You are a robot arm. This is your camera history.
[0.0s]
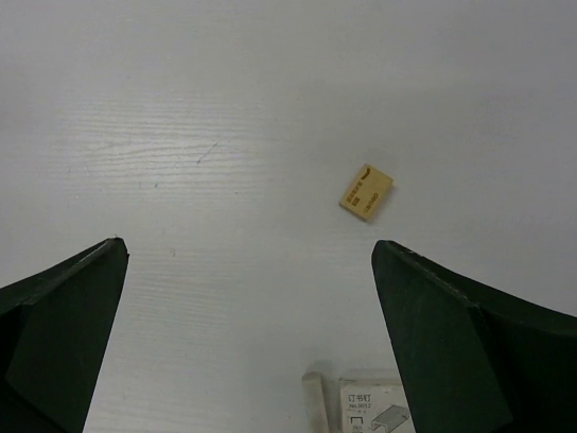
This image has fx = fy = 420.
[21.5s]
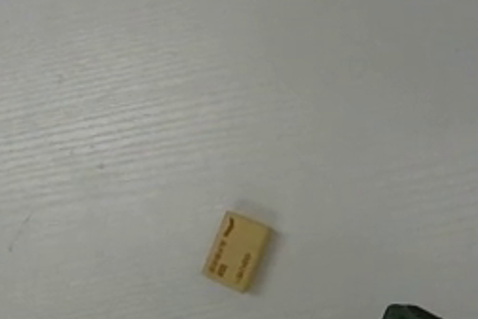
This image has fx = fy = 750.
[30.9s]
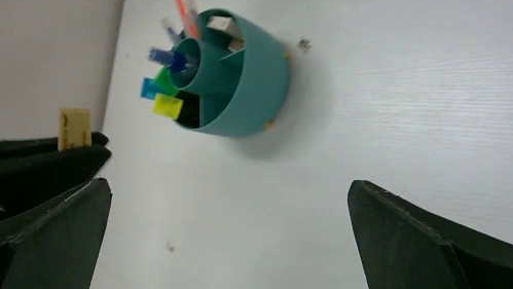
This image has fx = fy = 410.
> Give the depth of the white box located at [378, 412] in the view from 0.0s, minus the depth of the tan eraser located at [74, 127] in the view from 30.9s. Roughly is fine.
-42 mm
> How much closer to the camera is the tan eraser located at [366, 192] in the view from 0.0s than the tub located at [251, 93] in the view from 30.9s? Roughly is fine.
170 mm
